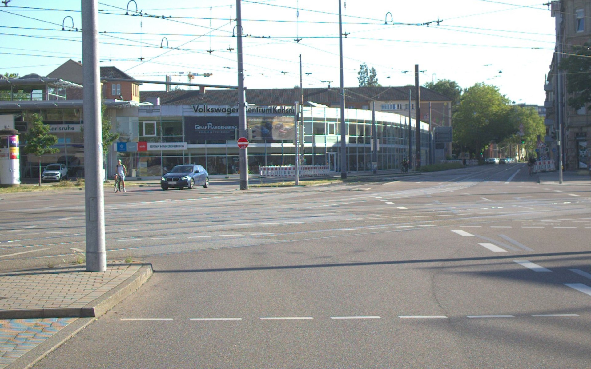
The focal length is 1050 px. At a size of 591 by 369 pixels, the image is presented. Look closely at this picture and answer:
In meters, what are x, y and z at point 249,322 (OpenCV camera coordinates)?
(-0.44, 1.39, 10.43)

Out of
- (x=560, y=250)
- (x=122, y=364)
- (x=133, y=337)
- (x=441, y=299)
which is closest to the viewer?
(x=122, y=364)

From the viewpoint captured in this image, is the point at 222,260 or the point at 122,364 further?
the point at 222,260

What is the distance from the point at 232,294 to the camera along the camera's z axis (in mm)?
12505

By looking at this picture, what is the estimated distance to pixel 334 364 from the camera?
26.9 feet

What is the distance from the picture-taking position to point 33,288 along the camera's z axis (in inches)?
473

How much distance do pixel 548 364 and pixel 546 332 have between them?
1.70 m

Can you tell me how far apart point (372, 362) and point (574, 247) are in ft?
37.9

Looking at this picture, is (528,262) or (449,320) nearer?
(449,320)

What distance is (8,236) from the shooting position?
22.7 meters

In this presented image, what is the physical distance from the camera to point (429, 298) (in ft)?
40.7

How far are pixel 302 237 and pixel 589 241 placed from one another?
18.2 feet

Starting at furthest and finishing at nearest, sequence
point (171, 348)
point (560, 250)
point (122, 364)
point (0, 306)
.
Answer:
1. point (560, 250)
2. point (0, 306)
3. point (171, 348)
4. point (122, 364)

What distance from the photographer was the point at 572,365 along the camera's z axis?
8219 mm

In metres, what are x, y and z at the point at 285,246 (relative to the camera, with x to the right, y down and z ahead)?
(-0.15, 1.17, 19.08)

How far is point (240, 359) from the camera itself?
8.37 meters

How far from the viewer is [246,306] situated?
11602mm

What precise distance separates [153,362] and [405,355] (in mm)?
2044

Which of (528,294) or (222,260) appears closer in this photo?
(528,294)

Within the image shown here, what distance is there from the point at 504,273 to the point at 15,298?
23.8 ft

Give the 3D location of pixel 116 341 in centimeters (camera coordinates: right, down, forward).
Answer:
(-155, 140, 924)

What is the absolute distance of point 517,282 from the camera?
14.1 meters

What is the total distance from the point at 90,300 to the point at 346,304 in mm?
2854
